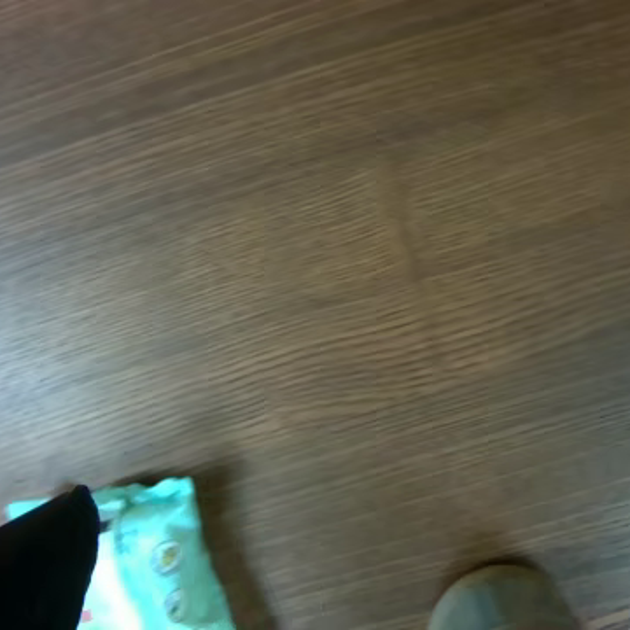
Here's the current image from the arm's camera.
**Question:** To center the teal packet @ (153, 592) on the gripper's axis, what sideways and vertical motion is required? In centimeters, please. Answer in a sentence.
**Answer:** To center the teal packet @ (153, 592) on the tool axis, the gripper moves 8.4 centimeters left and 11.5 centimeters down.

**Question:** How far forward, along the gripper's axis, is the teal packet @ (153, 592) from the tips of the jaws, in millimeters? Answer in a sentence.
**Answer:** The forward offset of the teal packet @ (153, 592) from the gripper's fingertips along the gripper's axis is 79 millimeters.

